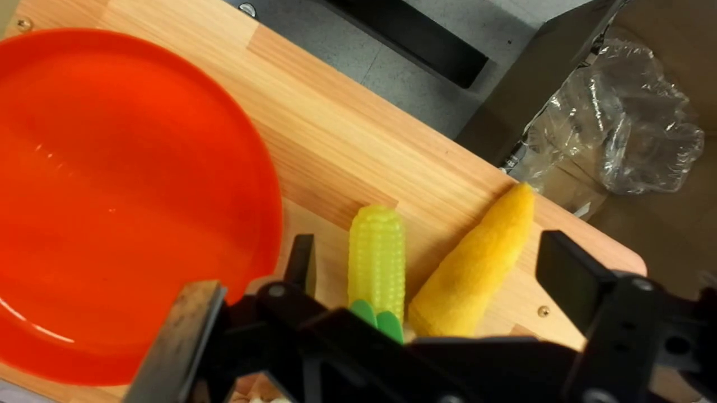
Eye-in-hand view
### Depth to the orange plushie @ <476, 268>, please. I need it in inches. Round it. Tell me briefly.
Looks like 9 inches.

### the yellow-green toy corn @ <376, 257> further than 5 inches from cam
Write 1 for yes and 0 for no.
1

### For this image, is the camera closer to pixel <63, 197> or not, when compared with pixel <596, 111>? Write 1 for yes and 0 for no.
1

